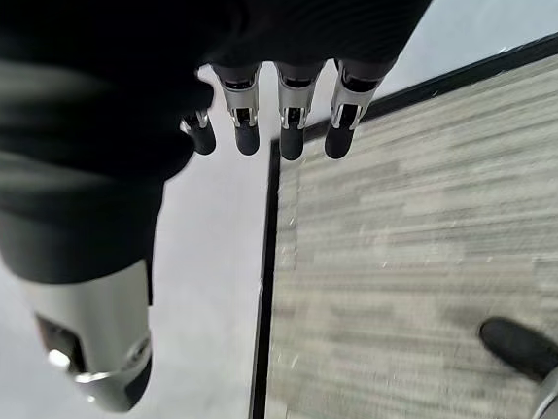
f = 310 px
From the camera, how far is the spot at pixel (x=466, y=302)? About 22.9 inches.
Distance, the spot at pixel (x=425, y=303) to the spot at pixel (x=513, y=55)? About 20.5 inches.
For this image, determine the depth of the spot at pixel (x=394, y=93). About 30.1 inches.
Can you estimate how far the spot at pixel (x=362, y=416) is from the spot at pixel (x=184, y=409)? About 13.9 inches.
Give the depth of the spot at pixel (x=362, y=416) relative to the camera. About 23.8 inches.
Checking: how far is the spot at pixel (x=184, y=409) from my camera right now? About 23.1 inches.
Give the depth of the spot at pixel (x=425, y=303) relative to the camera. About 24.3 inches.
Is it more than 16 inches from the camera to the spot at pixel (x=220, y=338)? Yes.
